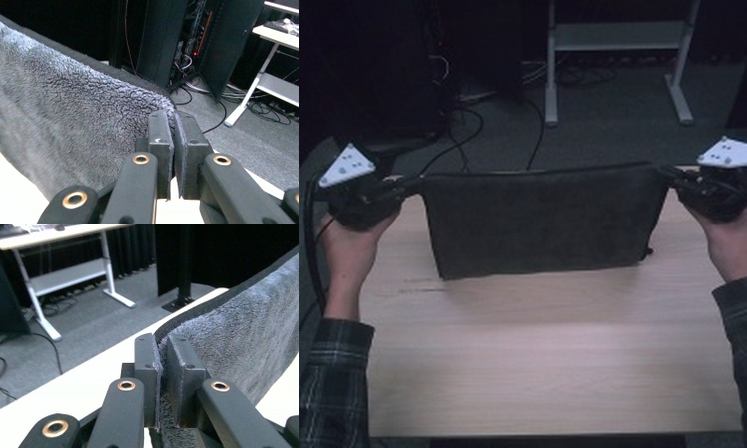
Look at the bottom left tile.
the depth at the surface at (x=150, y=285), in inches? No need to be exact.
100 in
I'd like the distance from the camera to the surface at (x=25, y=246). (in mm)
1293 mm
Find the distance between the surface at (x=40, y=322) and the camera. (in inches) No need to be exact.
77 in
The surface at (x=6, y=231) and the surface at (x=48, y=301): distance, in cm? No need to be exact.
97 cm
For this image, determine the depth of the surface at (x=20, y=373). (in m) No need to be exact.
1.48 m
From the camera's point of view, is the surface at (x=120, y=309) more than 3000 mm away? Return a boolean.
false
